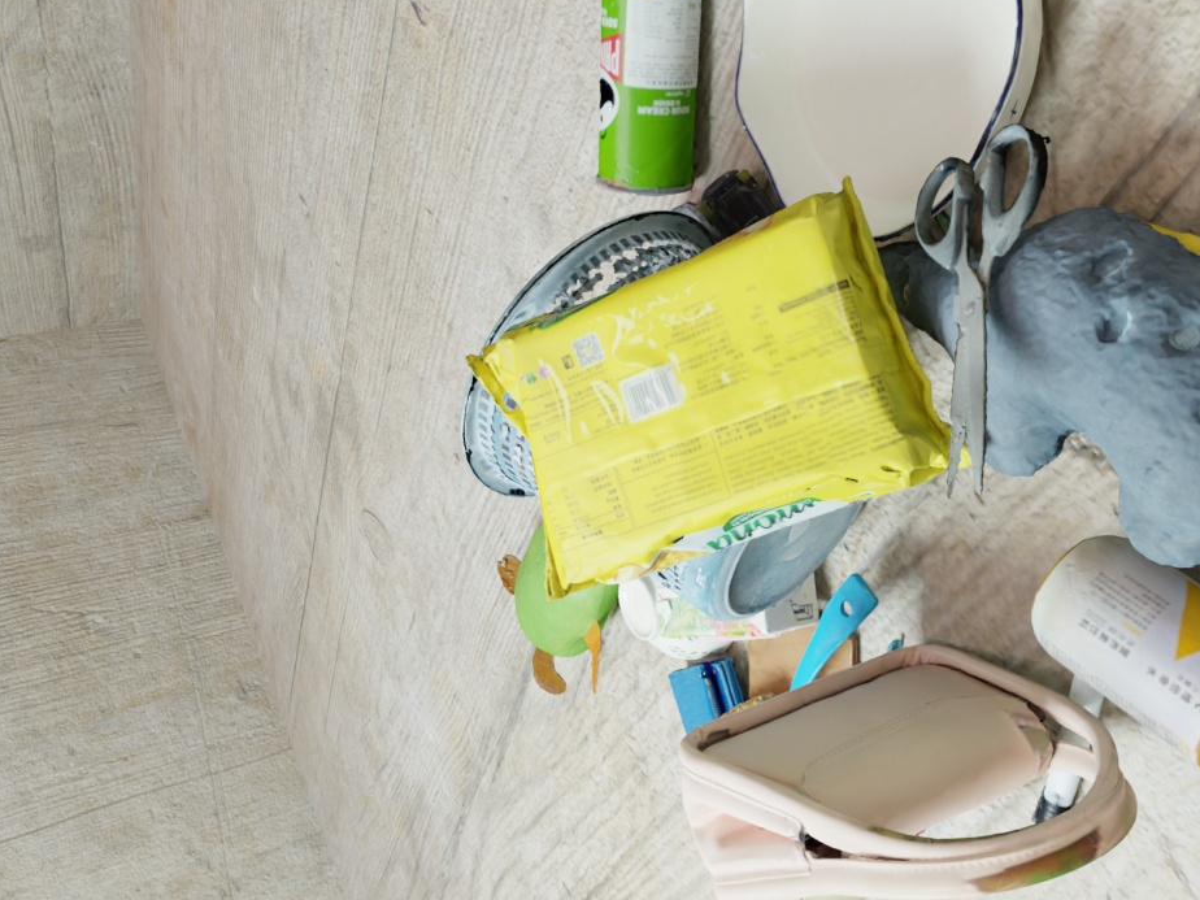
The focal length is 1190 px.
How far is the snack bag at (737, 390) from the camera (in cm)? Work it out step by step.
Edge pixels: (532, 470), (904, 329)
Physical size ≈ 20.6 cm
Size in the image = √((904 − 532)² + (470 − 329)²) = 398 px
Depth = focal length × physical size ÷ size in the image = 1190 × 20.6 ÷ 398 = 61.6 cm
